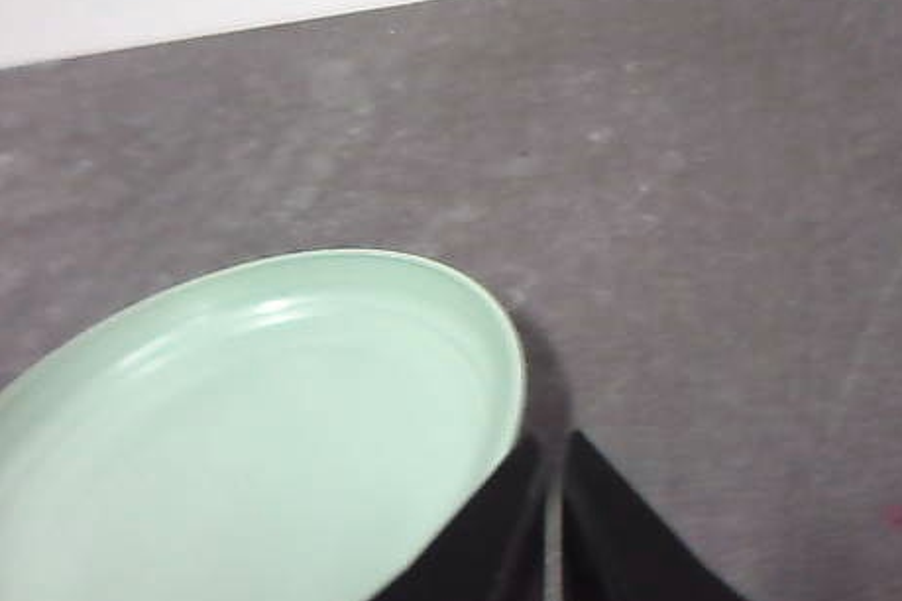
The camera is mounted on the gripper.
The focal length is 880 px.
| gripper lateral delta to the green plate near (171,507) (inches) | 5 to the left |
| forward gap from the gripper tips along the approach axis to the green plate (inches) | 6 |
| Vertical gripper aim correction toward the green plate (wrist cam) | down |
